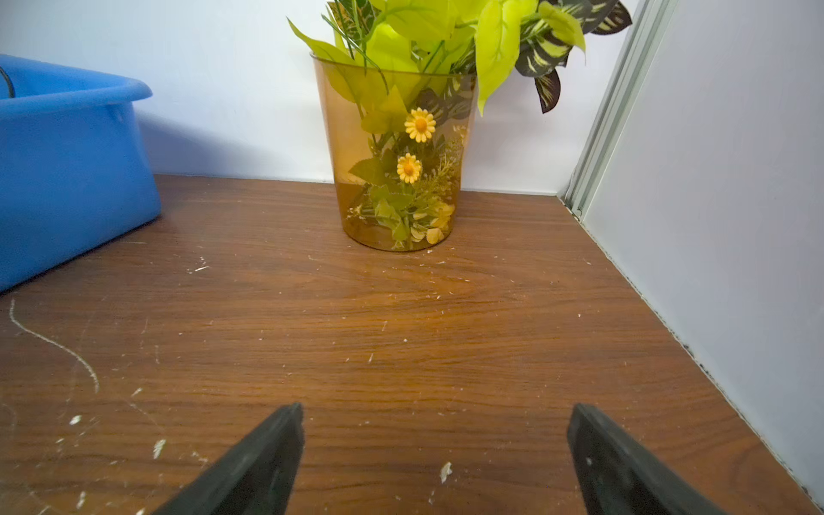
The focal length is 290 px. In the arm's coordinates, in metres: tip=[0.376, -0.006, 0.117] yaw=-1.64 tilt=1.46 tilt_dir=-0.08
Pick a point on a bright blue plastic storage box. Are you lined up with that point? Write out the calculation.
Bright blue plastic storage box: pixel (101, 183)
Where the gripper would land if lowered straight down: below the picture
Offset right in the picture ≈ -0.310 m
Offset up in the picture ≈ 0.207 m
Picture right, in the arm's axes = (cos(yaw), sin(yaw)) = (cos(-1.64), sin(-1.64)) = (-0.069, -0.998)
Picture up, in the arm's axes = (-sin(yaw), cos(yaw)) = (0.998, -0.069)
Move = offset right × picture right + offset up × picture up = -0.310 × (-0.069, -0.998) + 0.207 × (0.998, -0.069) = (0.228, 0.295) m
Goal = tip + move = (0.376, -0.006) + (0.228, 0.295) = (0.604, 0.289) m
Distance to move = √(0.228² + 0.295²) = 0.373 m
Lined up (within 0.02 m)? 0.373 ≥ 0.02, so no
